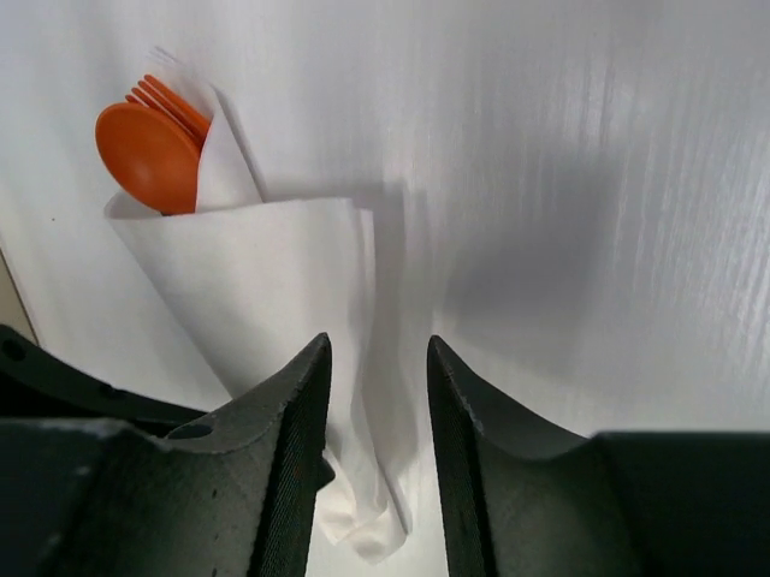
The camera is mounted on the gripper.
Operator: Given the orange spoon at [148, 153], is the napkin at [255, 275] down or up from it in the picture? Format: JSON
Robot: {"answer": "down"}
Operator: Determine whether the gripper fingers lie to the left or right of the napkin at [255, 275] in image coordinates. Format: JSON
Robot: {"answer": "right"}
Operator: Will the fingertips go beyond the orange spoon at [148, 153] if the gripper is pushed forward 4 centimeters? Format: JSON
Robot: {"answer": false}
